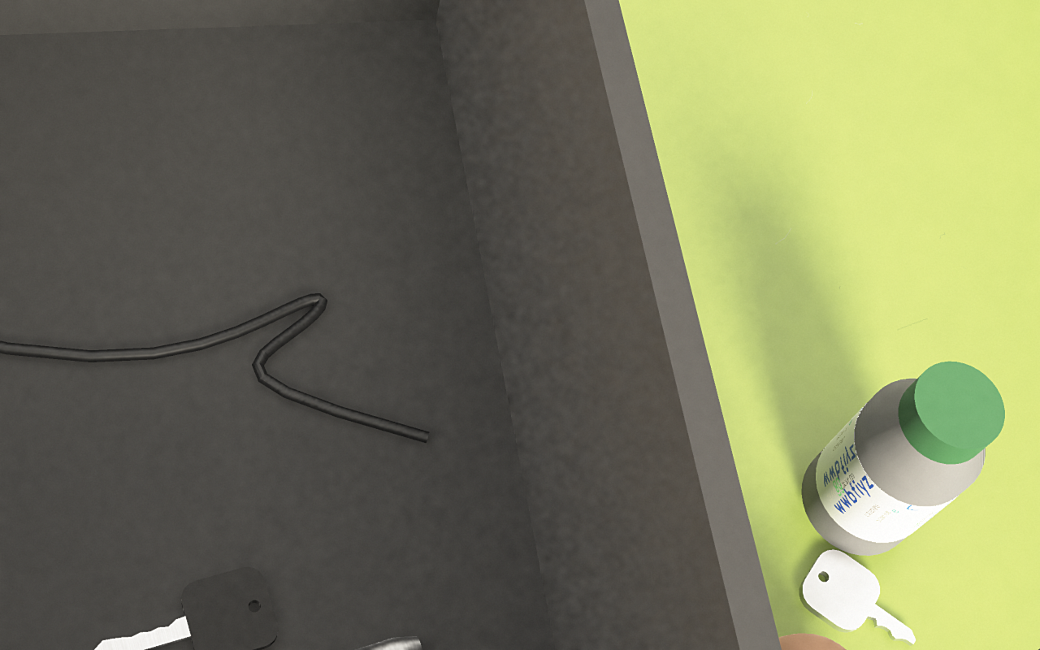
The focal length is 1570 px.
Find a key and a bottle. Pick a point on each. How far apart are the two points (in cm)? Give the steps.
Key: at (214, 617), depth ≈ 50.0 cm
Bottle: at (903, 458), depth ≈ 50.0 cm
Difference across the image ≈ 22.5 cm
Depth difference = 50.0 - 50.0 = 0.0 cm
Distance = sqrt(difference across the image^2 + depth difference^2) = sqrt(22.5^2 + 0.0^2) = 22.5 cm
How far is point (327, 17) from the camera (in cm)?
61.0
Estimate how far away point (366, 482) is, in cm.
53.3
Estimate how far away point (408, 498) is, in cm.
53.3
